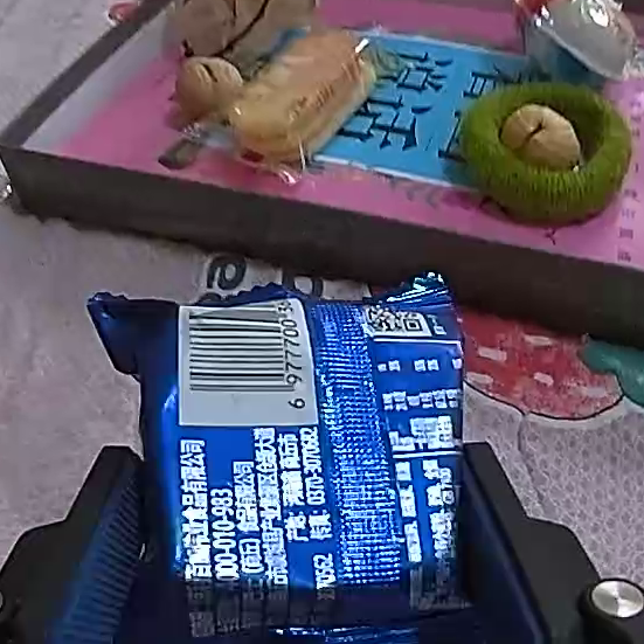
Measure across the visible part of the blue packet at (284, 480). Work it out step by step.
True size: about 4.8 cm
Edges: (143, 489), (458, 471)
Apparent size = sqrt((458 - 143)^2 + (489 - 471)^2) = 316 px
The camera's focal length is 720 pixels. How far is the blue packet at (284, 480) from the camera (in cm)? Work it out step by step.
Depth = focal length * true size / apparent size = 720 * 4.8 / 316 = 10.9 cm
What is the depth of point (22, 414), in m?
0.228
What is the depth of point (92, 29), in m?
0.430
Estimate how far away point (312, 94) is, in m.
0.302
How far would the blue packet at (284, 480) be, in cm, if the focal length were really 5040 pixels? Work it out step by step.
Depth = focal length * true size / apparent size = 5040 * 4.8 / 316 = 76.6 cm
